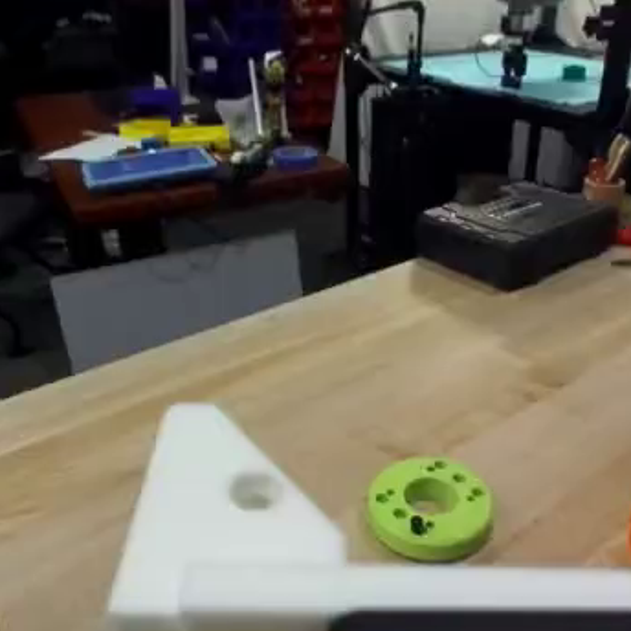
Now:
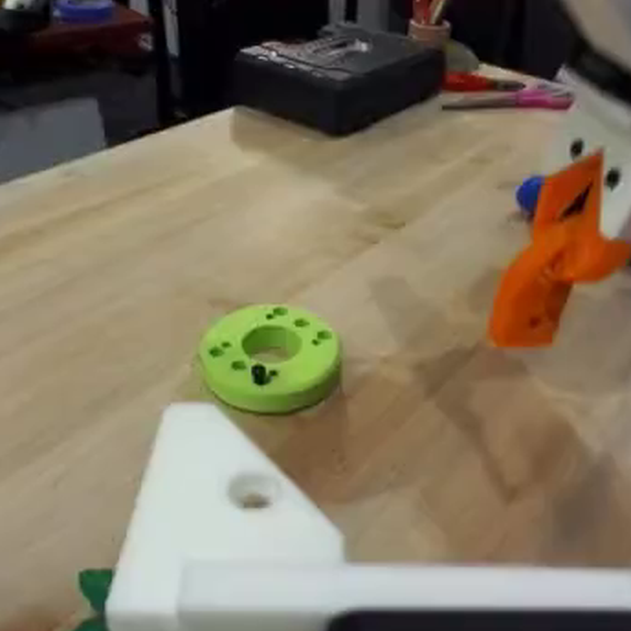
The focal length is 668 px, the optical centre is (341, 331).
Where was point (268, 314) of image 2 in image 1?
[429, 466]
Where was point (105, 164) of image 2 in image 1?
[298, 311]
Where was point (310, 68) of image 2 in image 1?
[485, 230]
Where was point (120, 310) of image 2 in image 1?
[303, 448]
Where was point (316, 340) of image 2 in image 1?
[470, 496]
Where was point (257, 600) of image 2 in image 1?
on the gripper
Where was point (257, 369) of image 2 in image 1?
[416, 519]
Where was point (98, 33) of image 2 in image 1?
[302, 180]
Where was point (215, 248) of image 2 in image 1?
[387, 395]
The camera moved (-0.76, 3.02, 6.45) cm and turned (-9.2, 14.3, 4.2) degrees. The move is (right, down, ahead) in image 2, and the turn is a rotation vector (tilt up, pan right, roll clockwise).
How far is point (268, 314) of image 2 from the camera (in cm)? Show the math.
In image 1: (429, 466)
Lens distortion: small
Without the rotation = (429, 466) rotated by (9.2, -14.3, -4.2) degrees = (267, 356)
Shift in y = 356 - 314 = 42 px
Pixels from centre = 356 - 331 = 25 px
Depth = (focal length × move down - pixels from centre × move ahead) / shift = (668 × 3.02 - 25 × 6.45) / 42 = (2017.36 - 161.25) / 42 = 1856.11 / 42 = 44.2 cm
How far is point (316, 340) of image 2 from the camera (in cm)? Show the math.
In image 1: (470, 496)
Lens distortion: small
Without the rotation = (470, 496) rotated by (9.2, -14.3, -4.2) degrees = (308, 380)
Shift in y = 380 - 340 = 40 px
Pixels from centre = 380 - 331 = 49 px
Depth = (focal length × move down - pixels from centre × move ahead) / shift = (668 × 3.02 - 49 × 6.45) / 40 = (2017.36 - 316.05) / 40 = 1701.31 / 40 = 42.5 cm
